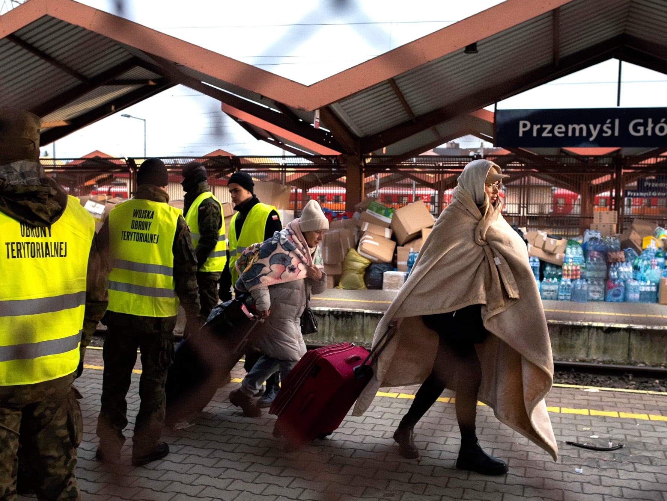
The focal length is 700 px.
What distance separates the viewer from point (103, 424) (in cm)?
380

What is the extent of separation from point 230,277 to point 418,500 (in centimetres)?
258

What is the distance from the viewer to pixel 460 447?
12.8 ft

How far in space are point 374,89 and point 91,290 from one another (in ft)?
25.4

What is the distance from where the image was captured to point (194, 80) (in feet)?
17.8

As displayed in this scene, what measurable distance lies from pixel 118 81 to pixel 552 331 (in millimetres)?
7455

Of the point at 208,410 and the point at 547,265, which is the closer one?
the point at 208,410

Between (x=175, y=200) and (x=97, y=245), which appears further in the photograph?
(x=175, y=200)

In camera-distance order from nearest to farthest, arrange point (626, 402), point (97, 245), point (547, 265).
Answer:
point (97, 245) < point (626, 402) < point (547, 265)

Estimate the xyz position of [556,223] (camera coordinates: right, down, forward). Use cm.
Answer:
(367, -45, 1149)

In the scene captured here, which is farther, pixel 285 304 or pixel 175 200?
pixel 175 200

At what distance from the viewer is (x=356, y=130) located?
439 inches

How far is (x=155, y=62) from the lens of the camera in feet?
23.9

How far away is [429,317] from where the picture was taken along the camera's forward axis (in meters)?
3.72

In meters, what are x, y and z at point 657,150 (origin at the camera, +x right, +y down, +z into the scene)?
(5.31, -1.63, 11.48)

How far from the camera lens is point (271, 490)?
3.50 m

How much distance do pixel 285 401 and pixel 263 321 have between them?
53cm

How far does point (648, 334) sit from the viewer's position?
675 cm

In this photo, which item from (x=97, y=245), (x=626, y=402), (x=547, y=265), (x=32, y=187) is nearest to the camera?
(x=32, y=187)

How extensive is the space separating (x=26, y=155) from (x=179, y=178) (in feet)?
28.7

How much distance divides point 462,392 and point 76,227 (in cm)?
227

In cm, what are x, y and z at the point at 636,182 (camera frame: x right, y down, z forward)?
(492, -111, 1137)

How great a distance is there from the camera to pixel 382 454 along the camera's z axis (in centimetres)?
407
